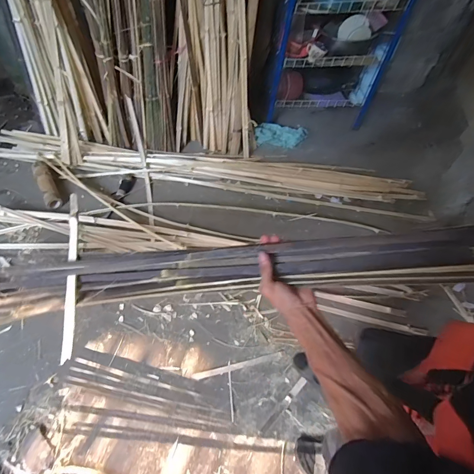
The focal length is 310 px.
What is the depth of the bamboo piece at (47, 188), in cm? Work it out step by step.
Edge pixels: (38, 161), (57, 208)
Physical size ≈ 27.0 cm
Size in the image = √((57 - 38)² + (208 - 161)²) = 51 px
Depth = focal length · physical size / size in the image = 310 · 27.0 / 51 = 164.1 cm
